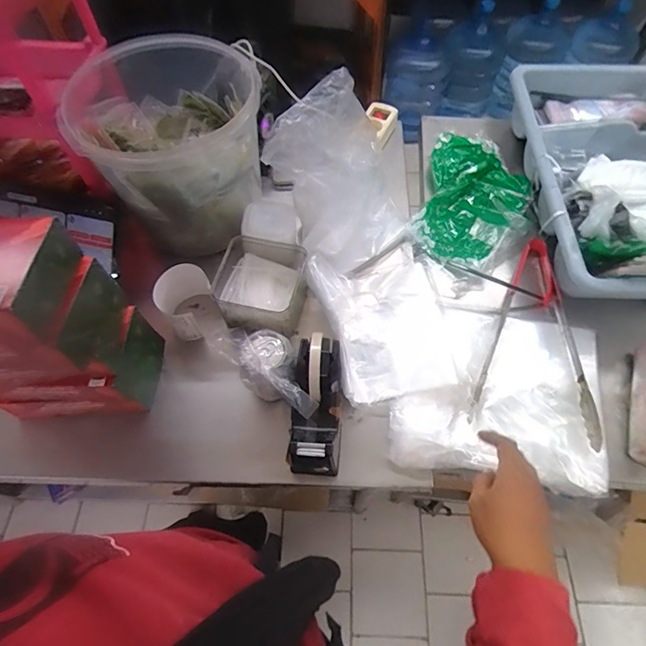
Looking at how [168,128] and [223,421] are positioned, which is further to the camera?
[168,128]

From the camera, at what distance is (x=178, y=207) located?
64.8cm

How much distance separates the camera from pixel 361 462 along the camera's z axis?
57.5 cm

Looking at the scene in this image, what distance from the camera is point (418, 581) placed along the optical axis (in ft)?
4.193

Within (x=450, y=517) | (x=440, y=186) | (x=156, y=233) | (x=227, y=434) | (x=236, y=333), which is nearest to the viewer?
(x=236, y=333)

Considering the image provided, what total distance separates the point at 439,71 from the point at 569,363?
5.988 ft

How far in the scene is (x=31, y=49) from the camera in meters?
0.741

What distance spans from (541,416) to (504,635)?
1.120ft

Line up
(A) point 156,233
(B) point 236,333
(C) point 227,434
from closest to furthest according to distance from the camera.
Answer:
(B) point 236,333, (C) point 227,434, (A) point 156,233

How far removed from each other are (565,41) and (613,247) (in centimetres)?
208.8

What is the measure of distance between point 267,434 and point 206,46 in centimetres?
60.8

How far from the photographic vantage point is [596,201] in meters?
0.662

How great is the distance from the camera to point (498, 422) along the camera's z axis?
586 mm

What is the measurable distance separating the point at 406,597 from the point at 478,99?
222.6 cm

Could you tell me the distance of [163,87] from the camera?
2.526 feet

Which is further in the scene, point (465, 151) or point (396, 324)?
point (465, 151)

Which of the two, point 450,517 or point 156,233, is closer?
point 156,233

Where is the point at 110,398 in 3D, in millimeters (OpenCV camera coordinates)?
(-267, 95, 554)

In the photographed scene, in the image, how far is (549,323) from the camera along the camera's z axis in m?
0.665

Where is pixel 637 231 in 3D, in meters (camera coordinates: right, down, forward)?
(0.413, -0.120, 0.575)

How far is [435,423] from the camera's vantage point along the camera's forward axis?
59.0cm

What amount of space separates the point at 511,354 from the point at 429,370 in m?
0.130

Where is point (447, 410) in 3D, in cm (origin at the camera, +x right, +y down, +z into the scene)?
(16.9, 11.9, 59.9)
